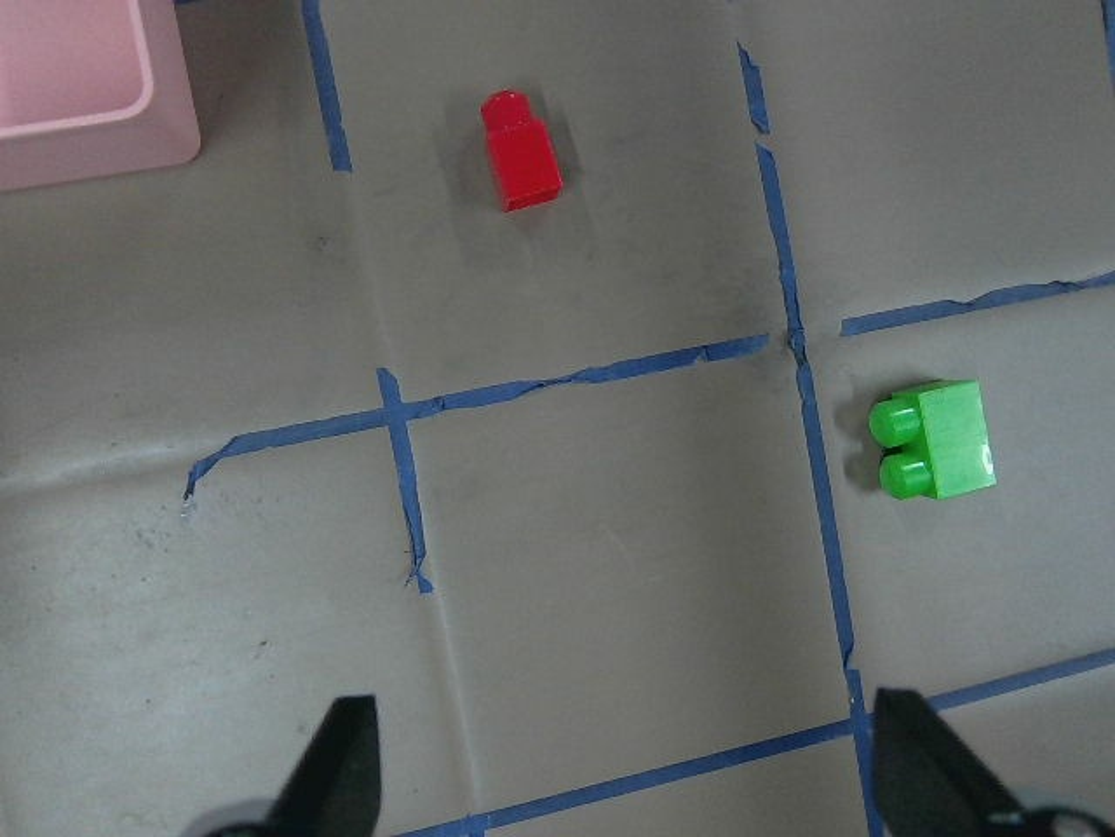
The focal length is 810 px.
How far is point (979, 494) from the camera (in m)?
0.503
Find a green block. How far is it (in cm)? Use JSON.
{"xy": [931, 428], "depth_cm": 45.9}
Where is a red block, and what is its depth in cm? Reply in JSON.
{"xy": [520, 149], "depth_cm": 42.1}
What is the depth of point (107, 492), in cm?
43.3
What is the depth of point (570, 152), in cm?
45.8
